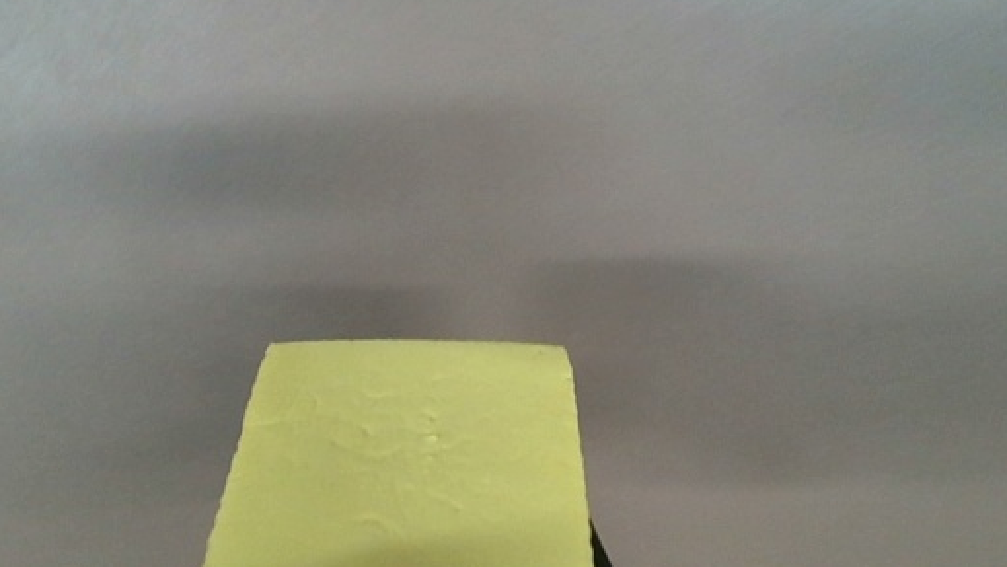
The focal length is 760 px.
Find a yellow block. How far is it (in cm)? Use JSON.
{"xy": [400, 562], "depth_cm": 11.2}
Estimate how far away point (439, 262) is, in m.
0.25
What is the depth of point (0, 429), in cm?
29.1
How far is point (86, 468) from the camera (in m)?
0.29
